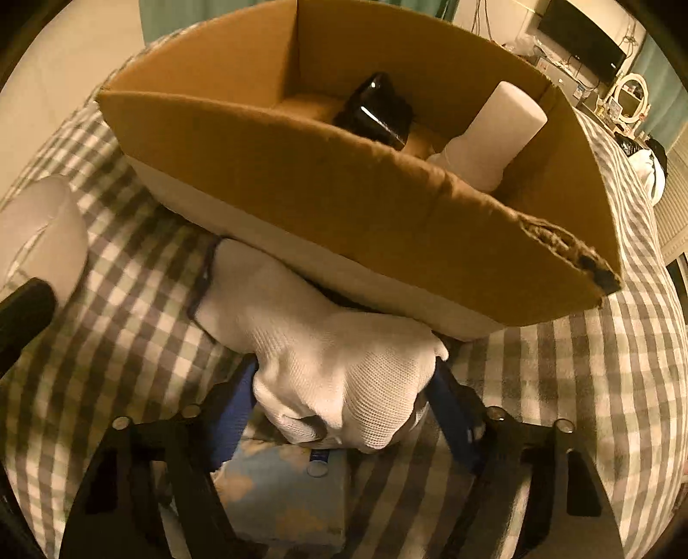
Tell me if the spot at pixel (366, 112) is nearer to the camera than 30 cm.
yes
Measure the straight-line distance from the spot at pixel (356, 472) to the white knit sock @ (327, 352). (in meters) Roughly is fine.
0.06 m
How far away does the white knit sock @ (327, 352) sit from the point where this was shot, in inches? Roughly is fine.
4 in
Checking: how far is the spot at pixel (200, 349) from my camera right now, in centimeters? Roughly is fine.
13 cm
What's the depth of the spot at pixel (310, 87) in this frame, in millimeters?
189 mm
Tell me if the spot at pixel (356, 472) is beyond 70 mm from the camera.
yes
